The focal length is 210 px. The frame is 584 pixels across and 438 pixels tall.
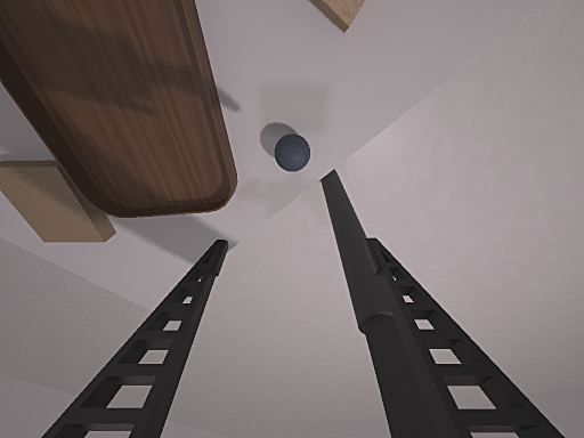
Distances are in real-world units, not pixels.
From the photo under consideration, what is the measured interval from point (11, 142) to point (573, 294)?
2834 mm

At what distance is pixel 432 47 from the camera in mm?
192

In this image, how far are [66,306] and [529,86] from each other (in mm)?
3258

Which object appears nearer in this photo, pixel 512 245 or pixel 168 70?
pixel 168 70

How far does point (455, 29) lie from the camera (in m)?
0.185

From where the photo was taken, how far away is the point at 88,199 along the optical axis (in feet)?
0.853

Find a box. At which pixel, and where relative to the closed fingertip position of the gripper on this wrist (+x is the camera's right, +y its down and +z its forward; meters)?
(53, 203), offset (-0.305, -0.033, 0.140)

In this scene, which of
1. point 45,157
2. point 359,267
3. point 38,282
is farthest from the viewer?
point 38,282

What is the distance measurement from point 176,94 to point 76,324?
2715 mm

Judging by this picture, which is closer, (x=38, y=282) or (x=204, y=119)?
(x=204, y=119)

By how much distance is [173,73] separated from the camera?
0.670 feet

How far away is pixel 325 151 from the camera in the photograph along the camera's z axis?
24.5cm

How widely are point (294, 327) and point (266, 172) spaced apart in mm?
1901

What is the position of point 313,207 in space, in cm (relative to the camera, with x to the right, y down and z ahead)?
(12.0, -6.8, 117.8)

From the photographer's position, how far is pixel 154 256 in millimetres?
343

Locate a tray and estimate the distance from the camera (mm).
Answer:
(121, 100), 218 mm

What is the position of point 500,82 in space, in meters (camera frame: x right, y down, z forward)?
(0.849, -0.556, 0.846)

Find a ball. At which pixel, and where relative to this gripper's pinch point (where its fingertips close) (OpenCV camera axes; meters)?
(292, 152), offset (-0.002, -0.081, 0.085)

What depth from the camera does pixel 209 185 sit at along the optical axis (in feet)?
0.882

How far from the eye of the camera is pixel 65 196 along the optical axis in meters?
0.257
